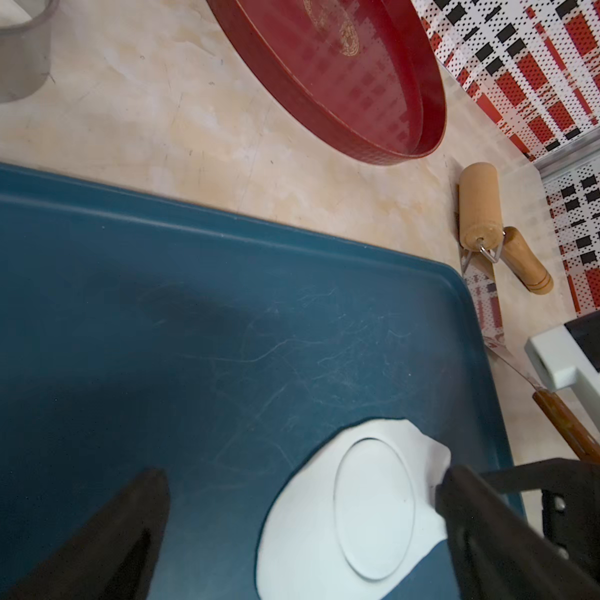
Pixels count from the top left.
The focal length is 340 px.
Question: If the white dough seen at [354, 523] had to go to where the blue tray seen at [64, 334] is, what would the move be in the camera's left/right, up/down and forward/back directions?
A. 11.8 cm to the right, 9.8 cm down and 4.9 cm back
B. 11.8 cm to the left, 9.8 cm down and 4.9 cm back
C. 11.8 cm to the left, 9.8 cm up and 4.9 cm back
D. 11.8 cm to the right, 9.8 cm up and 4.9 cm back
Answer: C. 11.8 cm to the left, 9.8 cm up and 4.9 cm back

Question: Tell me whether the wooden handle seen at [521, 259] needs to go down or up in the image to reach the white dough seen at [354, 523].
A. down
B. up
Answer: A. down

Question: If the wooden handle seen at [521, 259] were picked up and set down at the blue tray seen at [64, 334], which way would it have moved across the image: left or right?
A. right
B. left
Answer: B. left

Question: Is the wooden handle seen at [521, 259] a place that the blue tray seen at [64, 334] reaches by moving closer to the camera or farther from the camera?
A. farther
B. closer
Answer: A. farther

